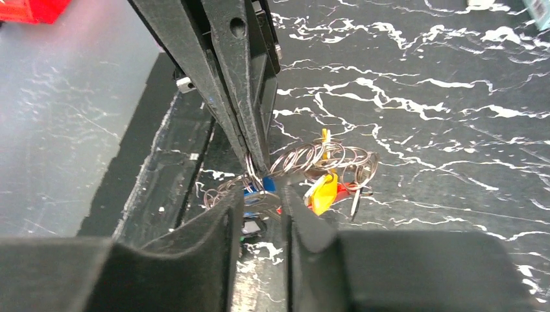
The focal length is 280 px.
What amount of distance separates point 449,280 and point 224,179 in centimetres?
31.6

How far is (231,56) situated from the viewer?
14.6 centimetres

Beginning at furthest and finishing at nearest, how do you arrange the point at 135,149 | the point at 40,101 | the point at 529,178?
the point at 40,101 > the point at 135,149 > the point at 529,178

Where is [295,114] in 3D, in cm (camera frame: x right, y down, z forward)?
(2.5, -5.6, 36.2)

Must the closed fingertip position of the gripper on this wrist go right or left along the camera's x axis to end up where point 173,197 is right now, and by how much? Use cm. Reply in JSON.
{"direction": "left", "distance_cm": 11.5}

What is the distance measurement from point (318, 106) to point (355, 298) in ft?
1.121

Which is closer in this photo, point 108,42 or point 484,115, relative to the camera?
point 484,115

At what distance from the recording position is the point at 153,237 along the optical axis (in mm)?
320

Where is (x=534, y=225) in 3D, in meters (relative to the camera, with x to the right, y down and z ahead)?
(0.249, 0.064, 0.268)

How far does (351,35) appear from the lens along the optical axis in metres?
0.407

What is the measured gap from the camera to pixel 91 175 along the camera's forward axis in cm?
36.5

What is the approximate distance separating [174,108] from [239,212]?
30.7 centimetres

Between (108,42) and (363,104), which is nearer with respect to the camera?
(363,104)

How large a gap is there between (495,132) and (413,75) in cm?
11.5

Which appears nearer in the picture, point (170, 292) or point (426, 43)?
point (170, 292)

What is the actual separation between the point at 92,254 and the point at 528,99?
439 mm

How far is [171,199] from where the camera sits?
0.336m

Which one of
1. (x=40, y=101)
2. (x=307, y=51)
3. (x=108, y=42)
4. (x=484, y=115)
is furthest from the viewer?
(x=108, y=42)

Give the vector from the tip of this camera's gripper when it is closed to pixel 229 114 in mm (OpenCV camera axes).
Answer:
(-17, -42, 6)

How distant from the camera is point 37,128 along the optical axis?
41.6cm

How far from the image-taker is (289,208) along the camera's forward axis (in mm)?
108

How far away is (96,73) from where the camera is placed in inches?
17.72

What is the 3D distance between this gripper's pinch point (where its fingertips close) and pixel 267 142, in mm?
37

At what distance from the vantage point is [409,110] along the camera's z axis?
0.341 metres

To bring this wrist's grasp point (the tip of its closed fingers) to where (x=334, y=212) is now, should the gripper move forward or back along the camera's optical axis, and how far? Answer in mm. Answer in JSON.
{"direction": "forward", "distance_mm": 151}

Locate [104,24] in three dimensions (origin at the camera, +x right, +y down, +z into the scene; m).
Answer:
(-0.311, -0.244, 0.505)

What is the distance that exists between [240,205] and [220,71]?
7.3 cm
